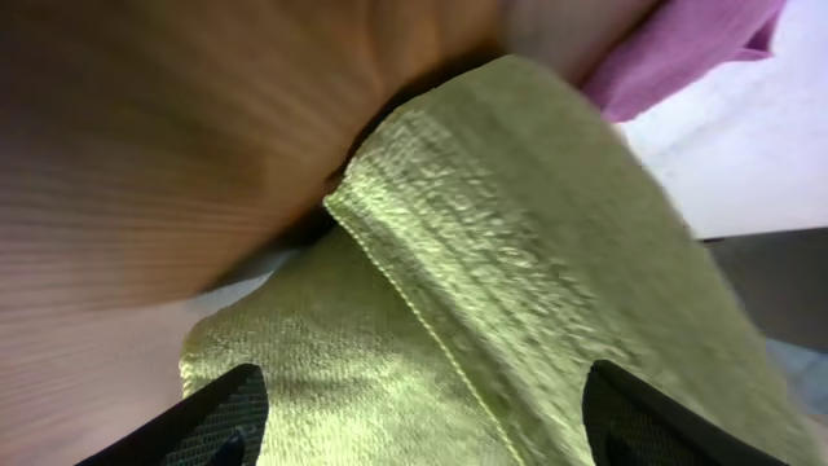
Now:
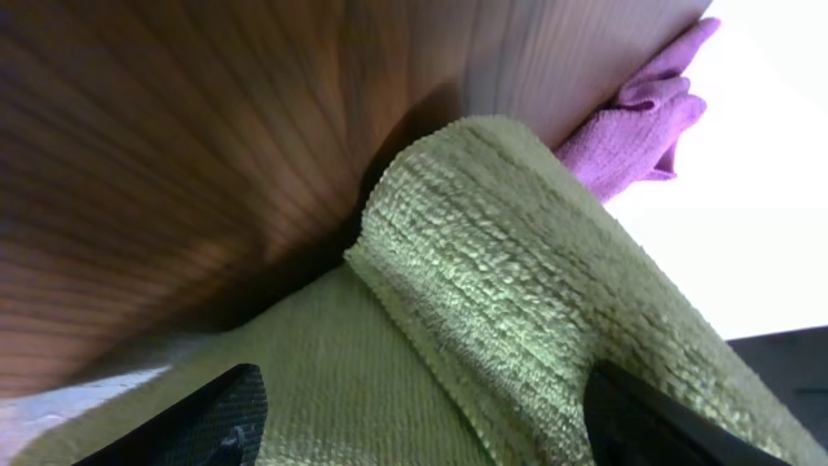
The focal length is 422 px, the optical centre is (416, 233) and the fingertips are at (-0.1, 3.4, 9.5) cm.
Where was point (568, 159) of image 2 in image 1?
[634, 51]
